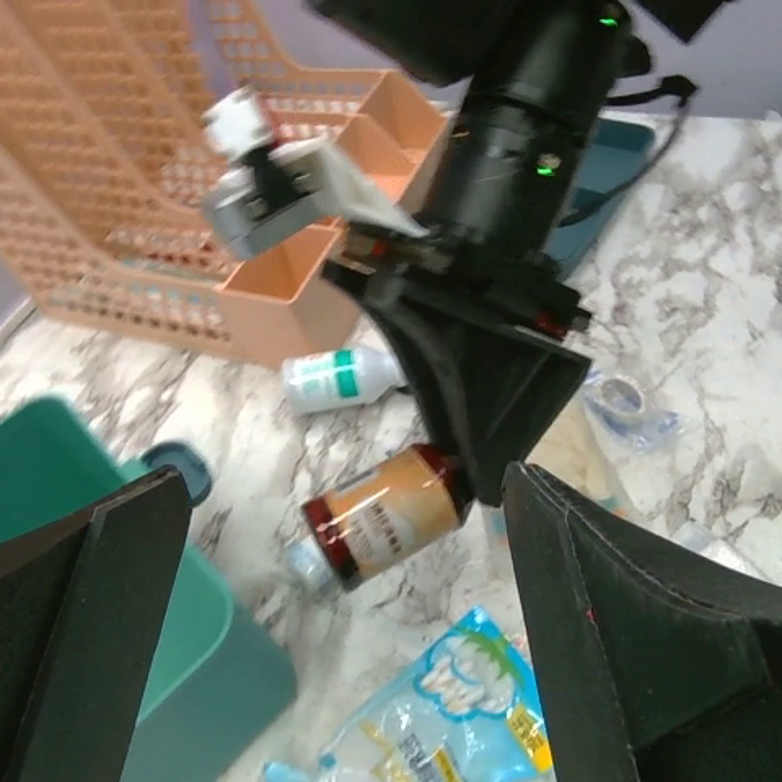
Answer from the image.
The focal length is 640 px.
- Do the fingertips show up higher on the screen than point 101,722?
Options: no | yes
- yes
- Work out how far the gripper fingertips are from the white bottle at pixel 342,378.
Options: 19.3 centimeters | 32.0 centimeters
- 32.0 centimeters
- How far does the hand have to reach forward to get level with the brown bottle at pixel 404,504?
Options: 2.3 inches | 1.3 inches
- 2.3 inches
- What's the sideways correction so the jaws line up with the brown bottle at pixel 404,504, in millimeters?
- 20 millimeters right
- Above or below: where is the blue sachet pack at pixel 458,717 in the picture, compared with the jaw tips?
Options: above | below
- below
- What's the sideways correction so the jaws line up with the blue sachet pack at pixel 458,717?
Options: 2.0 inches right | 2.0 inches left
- 2.0 inches right
